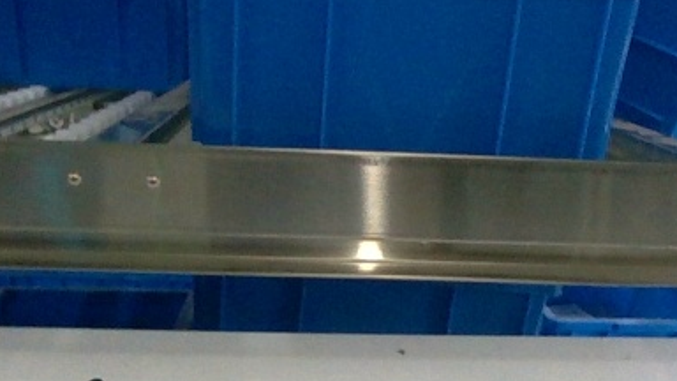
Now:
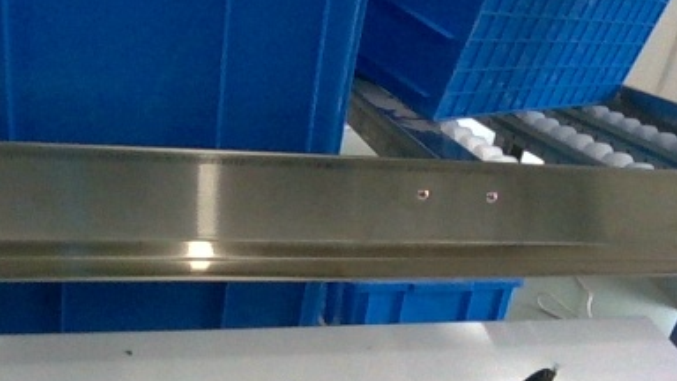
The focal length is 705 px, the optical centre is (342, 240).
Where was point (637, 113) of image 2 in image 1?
out of view
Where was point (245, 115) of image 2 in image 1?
[523, 126]
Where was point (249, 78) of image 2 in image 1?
[529, 91]
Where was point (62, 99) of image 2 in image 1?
[366, 115]
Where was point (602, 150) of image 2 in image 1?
out of view
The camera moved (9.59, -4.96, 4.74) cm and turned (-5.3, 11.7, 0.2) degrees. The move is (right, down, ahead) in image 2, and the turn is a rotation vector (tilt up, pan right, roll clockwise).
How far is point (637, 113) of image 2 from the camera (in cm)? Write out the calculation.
In image 1: out of view, so can't triangulate
Depth ≈ 96.5 cm
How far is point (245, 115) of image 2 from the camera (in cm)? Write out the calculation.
In image 1: (523, 126)
Lens distortion: small
Corrected for the turn = (523, 126) rotated by (5.3, -11.7, -0.2) degrees = (377, 62)
Shift in x = 377 - 245 = 132 px
Pixels from centre = 377 - 342 = 35 px
Depth = (focal length * move right - pixels from centre * move ahead) / shift = (705 * 9.59 - 35 * 4.74) / 132 = (6760.95 - 165.9) / 132 = 6595.05 / 132 = 50.0 cm
